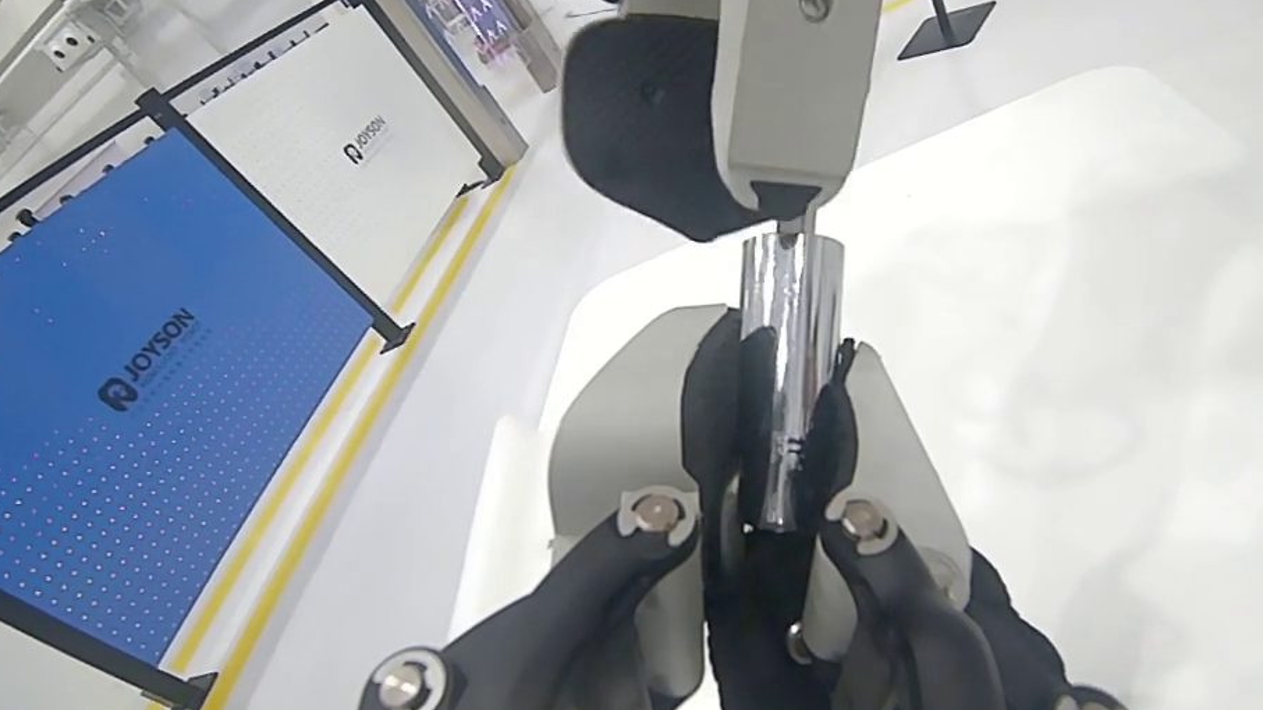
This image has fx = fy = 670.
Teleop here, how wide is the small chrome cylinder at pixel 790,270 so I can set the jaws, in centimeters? 1.5 centimeters.
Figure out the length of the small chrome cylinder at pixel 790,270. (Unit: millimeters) 51 millimeters.
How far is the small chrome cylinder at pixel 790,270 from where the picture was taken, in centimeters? 11.6 centimeters.
